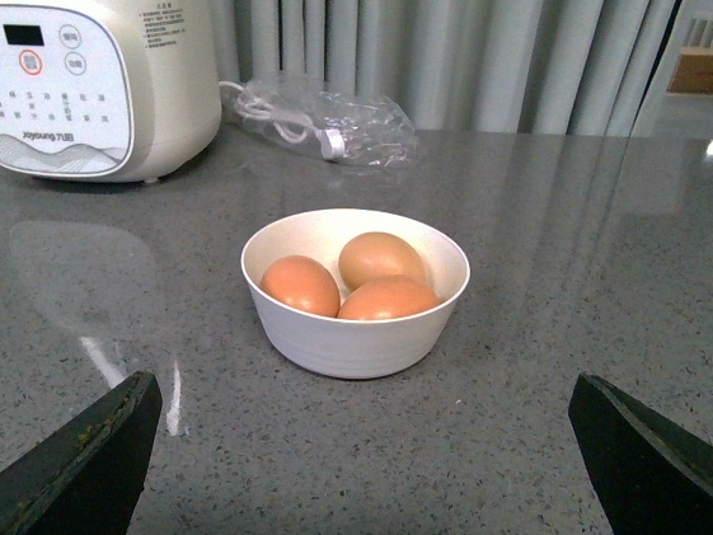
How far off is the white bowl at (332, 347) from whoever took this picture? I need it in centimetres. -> Depth: 23.0 centimetres.
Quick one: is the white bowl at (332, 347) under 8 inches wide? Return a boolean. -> true
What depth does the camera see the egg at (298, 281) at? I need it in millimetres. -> The egg at (298, 281) sits about 256 millimetres away.
